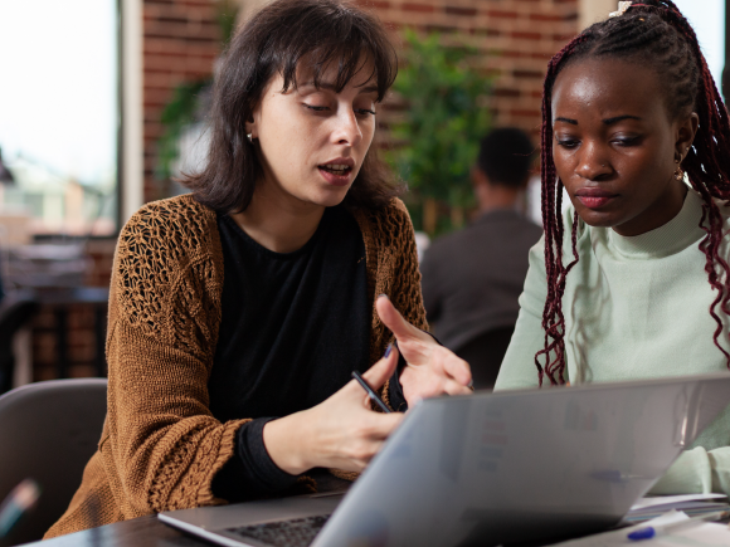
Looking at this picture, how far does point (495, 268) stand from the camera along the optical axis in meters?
2.70

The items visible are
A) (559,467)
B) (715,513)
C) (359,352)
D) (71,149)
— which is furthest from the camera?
(71,149)

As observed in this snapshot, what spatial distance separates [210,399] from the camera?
1233mm

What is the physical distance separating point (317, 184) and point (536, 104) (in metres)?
3.70

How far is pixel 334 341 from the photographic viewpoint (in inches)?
52.5

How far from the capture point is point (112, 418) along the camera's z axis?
1.16 meters

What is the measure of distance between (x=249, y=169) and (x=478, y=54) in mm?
3416

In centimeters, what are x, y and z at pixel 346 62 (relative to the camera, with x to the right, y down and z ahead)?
(-2, -27, 123)

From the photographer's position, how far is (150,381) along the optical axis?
1.09 m

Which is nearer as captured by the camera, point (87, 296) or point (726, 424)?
point (726, 424)

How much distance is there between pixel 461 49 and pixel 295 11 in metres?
3.16

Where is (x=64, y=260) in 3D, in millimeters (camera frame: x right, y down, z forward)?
(-1550, -65, 4973)

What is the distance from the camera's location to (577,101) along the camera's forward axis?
3.59 ft

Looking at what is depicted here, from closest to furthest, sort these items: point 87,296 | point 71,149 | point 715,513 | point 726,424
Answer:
point 715,513
point 726,424
point 87,296
point 71,149

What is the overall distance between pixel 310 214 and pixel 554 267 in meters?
0.34

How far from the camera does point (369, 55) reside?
127cm

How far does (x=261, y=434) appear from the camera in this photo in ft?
3.24

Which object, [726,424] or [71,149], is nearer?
[726,424]

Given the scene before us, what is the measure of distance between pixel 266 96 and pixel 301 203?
152mm

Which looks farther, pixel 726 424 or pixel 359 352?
pixel 359 352

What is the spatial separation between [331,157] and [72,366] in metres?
4.08

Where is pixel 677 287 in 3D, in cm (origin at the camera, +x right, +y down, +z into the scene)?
(37, 2, 115)

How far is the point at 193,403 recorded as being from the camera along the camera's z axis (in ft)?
3.59
